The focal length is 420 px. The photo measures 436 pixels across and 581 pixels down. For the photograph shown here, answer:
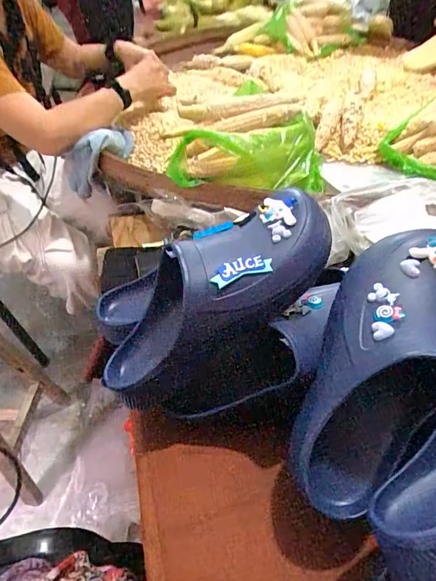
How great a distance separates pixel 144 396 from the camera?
44.8cm

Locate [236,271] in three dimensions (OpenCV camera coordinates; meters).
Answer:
(0.018, -0.019, 0.415)

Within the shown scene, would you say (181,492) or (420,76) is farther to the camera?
(420,76)

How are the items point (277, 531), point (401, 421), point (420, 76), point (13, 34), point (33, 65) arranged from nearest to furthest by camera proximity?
point (401, 421)
point (277, 531)
point (13, 34)
point (33, 65)
point (420, 76)

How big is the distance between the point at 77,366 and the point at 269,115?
979 millimetres

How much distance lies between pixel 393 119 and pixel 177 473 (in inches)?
41.22

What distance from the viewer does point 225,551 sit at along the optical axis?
0.41 metres

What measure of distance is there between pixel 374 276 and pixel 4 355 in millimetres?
912

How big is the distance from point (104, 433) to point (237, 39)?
1519 mm

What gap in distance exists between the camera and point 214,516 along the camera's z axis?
433 millimetres

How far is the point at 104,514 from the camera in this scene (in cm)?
88.8

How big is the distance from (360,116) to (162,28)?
5.322 feet

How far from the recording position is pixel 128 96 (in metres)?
1.02

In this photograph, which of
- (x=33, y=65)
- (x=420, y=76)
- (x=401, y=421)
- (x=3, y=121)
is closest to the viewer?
(x=401, y=421)

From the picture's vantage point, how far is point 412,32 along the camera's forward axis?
4.963ft

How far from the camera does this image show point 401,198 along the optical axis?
2.146ft

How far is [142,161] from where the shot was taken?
39.05 inches

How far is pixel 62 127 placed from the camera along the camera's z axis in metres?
0.88

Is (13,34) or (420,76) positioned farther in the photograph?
(420,76)

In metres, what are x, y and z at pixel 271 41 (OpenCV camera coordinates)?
(0.212, -0.981, 1.643)

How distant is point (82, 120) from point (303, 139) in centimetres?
47.7

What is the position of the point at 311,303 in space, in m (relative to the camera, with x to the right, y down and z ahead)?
(0.107, 0.015, 0.478)
